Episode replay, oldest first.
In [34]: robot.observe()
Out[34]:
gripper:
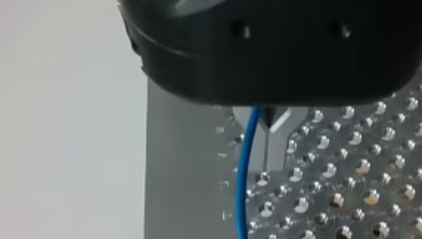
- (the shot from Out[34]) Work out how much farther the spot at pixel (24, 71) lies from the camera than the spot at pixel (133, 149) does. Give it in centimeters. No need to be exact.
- ~7 cm
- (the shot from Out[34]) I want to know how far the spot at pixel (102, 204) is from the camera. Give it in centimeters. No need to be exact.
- ~29 cm
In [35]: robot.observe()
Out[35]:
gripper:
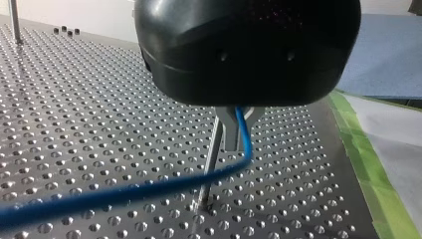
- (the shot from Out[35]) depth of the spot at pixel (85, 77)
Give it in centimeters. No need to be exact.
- ~45 cm
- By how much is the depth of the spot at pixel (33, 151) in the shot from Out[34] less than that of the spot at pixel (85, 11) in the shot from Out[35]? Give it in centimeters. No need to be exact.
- 77 cm
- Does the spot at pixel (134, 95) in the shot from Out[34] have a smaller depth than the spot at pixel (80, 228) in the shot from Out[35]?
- no
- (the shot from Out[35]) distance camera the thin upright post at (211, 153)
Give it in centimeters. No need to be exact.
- ~23 cm
